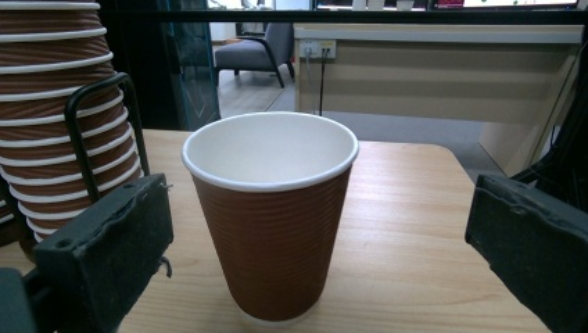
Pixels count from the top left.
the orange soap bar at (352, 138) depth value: not found
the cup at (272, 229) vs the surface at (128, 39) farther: the surface at (128, 39)
